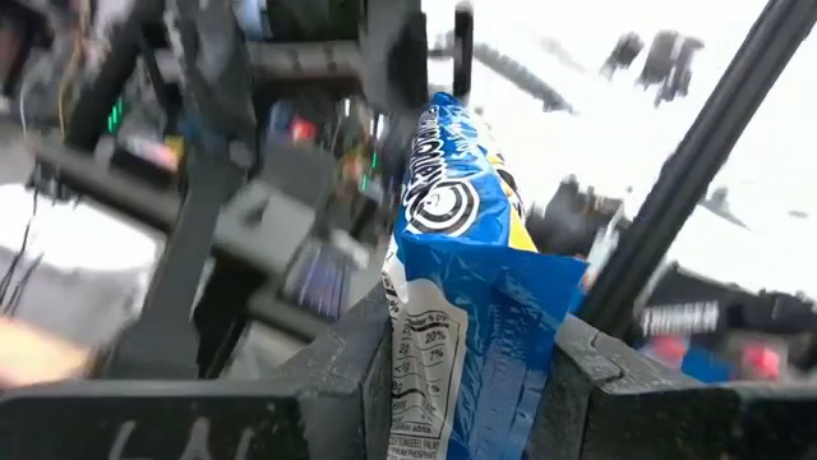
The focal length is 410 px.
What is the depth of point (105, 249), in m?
1.139
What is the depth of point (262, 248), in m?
0.805
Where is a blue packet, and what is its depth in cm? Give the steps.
Position in the image: (466, 270)
Edge pixels: (383, 268), (568, 311)
Apparent size = sqrt((568 - 383)**2 + (311 - 268)**2) = 190 px
Physical size ~ 3.4 cm
Distance = focal length * physical size / apparent size = 410 * 3.4 / 190 = 7.3 cm
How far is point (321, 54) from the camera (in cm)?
22.5
